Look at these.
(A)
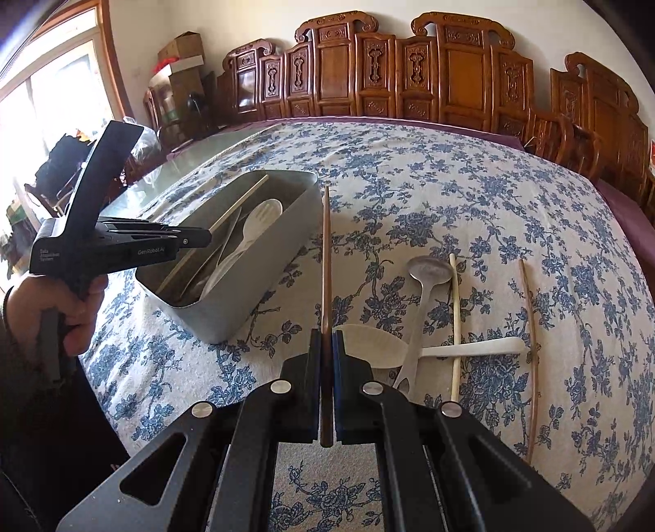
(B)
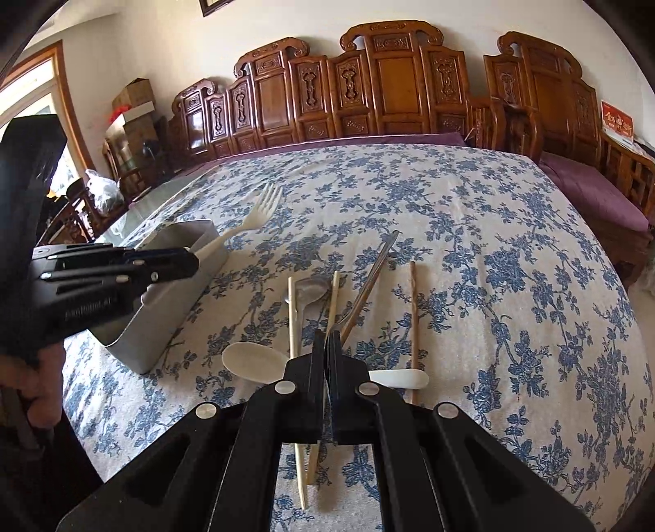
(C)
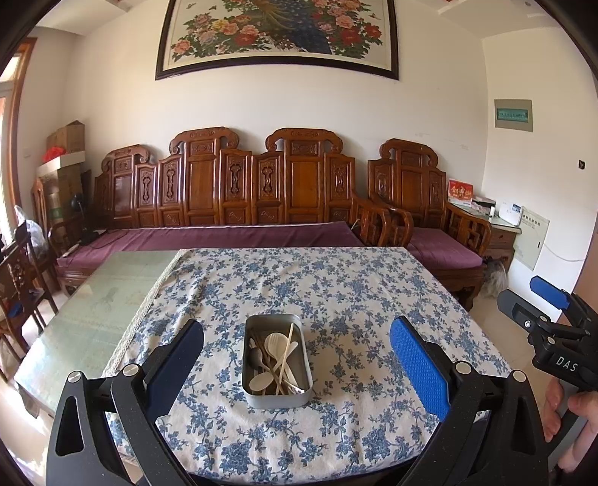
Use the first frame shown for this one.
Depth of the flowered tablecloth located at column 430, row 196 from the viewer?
0.306 m

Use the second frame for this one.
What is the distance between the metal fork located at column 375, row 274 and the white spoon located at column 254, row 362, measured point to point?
0.138 m

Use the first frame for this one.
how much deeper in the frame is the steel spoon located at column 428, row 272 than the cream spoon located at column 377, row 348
0.047 m

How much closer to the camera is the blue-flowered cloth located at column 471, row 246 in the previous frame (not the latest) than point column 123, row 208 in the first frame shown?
0.265 m

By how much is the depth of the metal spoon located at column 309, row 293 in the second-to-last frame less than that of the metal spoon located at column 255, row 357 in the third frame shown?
0.186 m

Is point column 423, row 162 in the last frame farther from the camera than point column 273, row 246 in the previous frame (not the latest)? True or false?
True

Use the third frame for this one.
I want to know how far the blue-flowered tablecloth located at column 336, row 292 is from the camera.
0.677 m

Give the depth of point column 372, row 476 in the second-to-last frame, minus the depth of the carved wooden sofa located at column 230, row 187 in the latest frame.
-1.375 m

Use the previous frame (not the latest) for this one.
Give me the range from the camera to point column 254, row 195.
0.469 m

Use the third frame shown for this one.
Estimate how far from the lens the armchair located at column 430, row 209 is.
1.609 m

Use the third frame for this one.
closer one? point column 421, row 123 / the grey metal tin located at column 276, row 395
The grey metal tin located at column 276, row 395

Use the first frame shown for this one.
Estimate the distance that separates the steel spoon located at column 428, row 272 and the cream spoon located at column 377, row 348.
0.092 m

